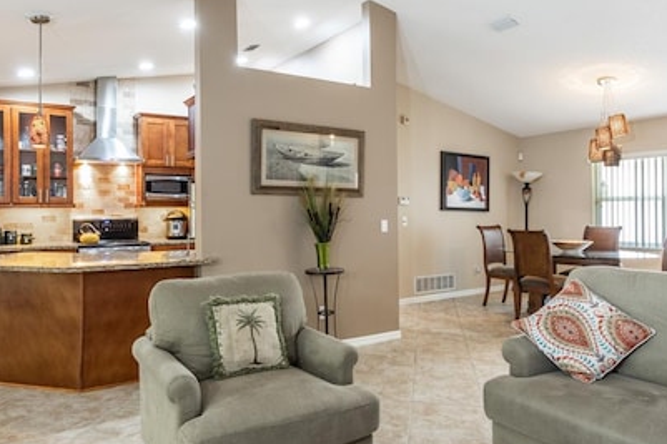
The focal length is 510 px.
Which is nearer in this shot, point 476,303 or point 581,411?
point 581,411

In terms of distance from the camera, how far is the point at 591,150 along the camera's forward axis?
17.0ft

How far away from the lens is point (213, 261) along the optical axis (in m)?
4.09

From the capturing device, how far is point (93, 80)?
5.94 metres

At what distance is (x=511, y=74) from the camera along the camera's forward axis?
19.1 feet

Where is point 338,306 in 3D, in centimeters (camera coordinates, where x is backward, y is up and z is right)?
(-476, -78, 4)

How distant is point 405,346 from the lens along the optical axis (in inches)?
189

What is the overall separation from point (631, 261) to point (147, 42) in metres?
6.15

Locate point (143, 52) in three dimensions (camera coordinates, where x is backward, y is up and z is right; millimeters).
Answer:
(-5151, 1762, -1972)

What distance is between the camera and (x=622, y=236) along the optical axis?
281 inches

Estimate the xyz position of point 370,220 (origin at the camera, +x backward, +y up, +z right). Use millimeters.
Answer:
(-4940, 21, 346)

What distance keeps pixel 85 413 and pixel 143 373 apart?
1.18m

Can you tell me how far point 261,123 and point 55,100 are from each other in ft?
10.2

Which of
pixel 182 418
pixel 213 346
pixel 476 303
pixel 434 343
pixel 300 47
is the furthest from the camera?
pixel 476 303

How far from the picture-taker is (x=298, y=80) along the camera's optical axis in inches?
176

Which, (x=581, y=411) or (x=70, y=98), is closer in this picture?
(x=581, y=411)

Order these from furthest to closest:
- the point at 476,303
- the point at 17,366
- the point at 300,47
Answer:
the point at 476,303 → the point at 300,47 → the point at 17,366

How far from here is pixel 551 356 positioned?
242 cm

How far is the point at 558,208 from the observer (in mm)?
7712

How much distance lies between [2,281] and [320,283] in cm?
253

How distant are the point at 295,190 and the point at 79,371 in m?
2.18

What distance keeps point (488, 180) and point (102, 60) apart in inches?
220

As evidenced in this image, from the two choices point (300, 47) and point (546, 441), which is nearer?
point (546, 441)
